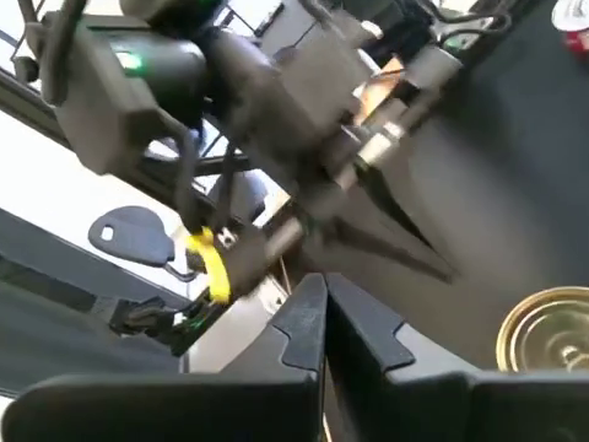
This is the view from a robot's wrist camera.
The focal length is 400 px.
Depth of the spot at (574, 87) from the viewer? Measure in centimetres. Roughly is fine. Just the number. 40
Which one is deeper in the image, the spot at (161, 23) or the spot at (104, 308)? spot at (104, 308)
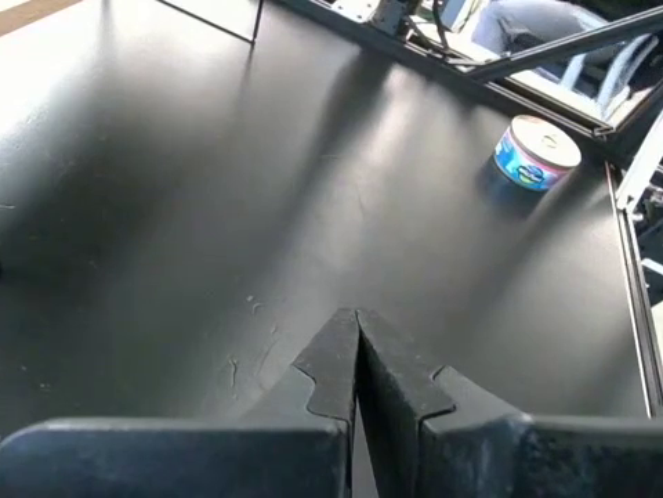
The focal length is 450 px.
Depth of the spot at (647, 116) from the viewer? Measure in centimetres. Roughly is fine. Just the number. 58
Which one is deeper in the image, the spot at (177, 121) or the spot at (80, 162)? spot at (177, 121)
